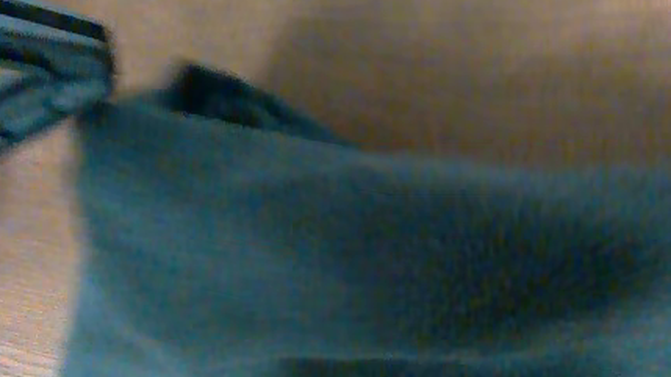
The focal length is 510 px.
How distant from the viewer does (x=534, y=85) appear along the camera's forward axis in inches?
5.96

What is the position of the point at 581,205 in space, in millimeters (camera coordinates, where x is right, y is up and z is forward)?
(71, -5, 140)

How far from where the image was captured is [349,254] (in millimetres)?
172

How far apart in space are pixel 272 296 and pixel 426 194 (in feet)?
0.222

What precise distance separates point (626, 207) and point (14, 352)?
0.335 metres

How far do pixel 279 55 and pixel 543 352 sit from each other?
0.482ft

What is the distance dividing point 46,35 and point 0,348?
0.876ft

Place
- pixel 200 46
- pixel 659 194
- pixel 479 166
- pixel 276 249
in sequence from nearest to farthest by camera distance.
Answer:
pixel 659 194 < pixel 479 166 < pixel 276 249 < pixel 200 46

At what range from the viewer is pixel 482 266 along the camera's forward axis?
155 mm

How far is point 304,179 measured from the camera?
177 mm

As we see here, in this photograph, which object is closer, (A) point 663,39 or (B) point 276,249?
(A) point 663,39

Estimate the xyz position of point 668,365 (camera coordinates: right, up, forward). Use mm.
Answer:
(90, -48, 126)

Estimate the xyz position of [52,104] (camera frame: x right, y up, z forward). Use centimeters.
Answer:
(-7.6, 2.3, 14.8)

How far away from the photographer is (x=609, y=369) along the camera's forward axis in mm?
134

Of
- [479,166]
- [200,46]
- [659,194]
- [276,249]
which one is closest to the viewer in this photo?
[659,194]

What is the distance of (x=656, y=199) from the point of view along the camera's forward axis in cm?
13.0

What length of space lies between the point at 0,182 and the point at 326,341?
252 mm

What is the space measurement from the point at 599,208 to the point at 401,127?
0.070 meters

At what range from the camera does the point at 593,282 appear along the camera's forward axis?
13.8cm

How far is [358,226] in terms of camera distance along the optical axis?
0.171 m

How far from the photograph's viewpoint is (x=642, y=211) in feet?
0.433

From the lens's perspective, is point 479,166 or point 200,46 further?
point 200,46
